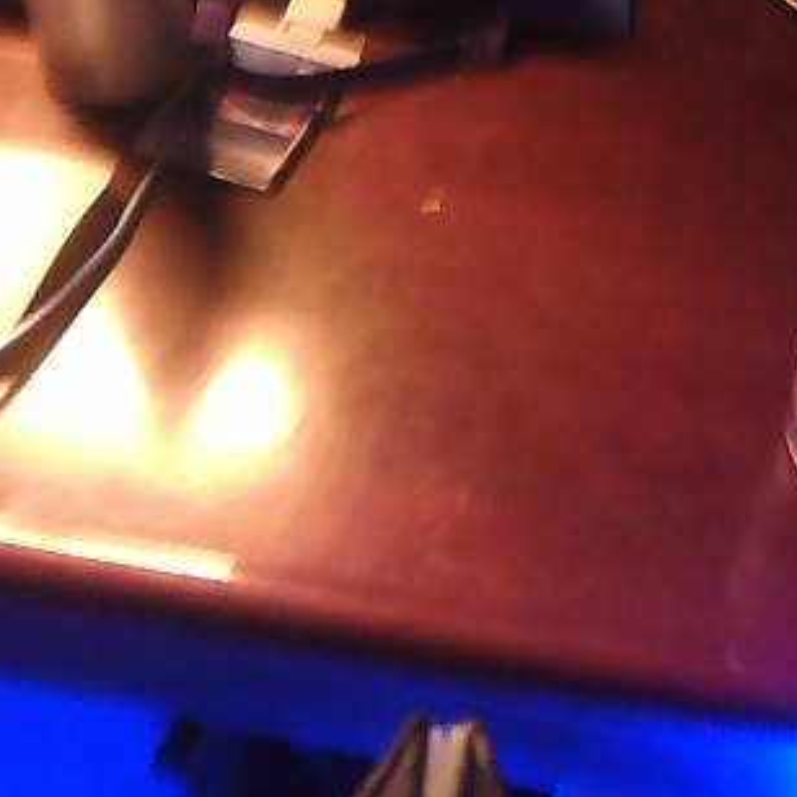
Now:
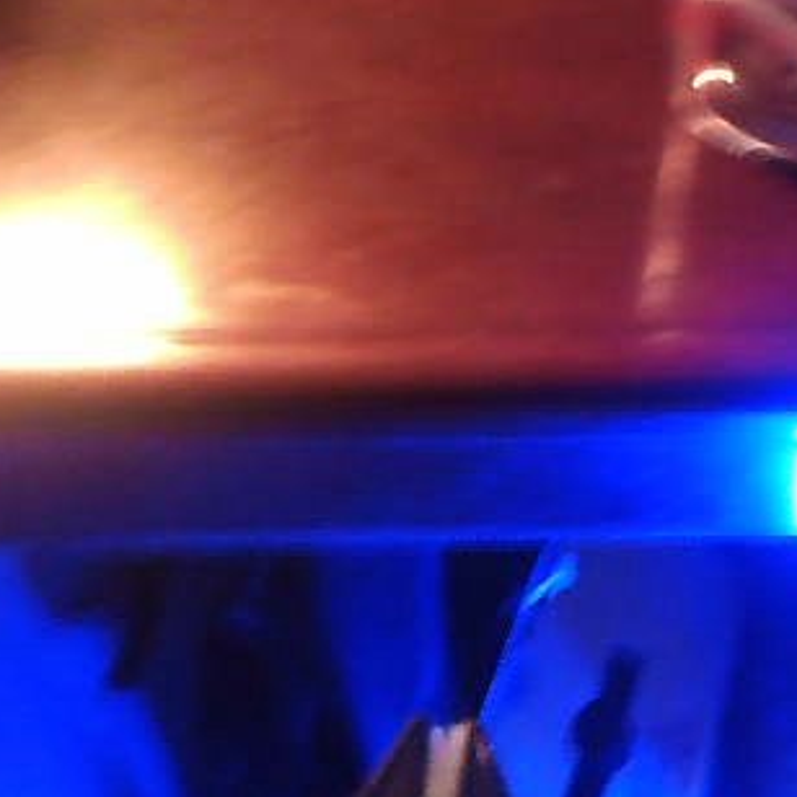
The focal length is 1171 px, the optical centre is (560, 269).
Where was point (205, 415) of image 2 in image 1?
[387, 656]
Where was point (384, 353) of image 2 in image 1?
[527, 634]
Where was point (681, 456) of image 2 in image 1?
[740, 761]
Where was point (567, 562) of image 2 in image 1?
hidden
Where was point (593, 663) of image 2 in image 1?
out of view
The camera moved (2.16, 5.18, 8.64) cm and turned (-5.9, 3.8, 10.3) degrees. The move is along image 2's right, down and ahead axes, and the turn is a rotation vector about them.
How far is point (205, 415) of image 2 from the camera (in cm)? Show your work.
Same point in image 1: (387, 656)
Lens distortion: small
Corrected for the turn = (387, 656) rotated by (5.9, -3.8, -10.3) degrees = (374, 561)
Shift in x = 374 − 205 = 169 px
Pixels from centre = 374 − 560 = -186 px
Depth = (focal length × move right − pixels from centre × move ahead) / shift = (1171 × 2.16 − (-186) × 8.64) / 169 = (2529.36 − (-1607.04)) / 169 = 4136.4 / 169 = 24.5 cm
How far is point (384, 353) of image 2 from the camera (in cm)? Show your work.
Same point in image 1: (527, 634)
Lens distortion: small
Corrected for the turn = (527, 634) rotated by (5.9, -3.8, -10.3) degrees = (505, 513)
Shift in y = 513 − 353 = 160 px
Pixels from centre = 513 − 269 = 244 px
Depth = (focal length × move down − pixels from centre × move ahead) / shift = (1171 × 5.18 − 244 × 8.64) / 160 = (6065.78 − 2108.16) / 160 = 3957.62 / 160 = 24.7 cm
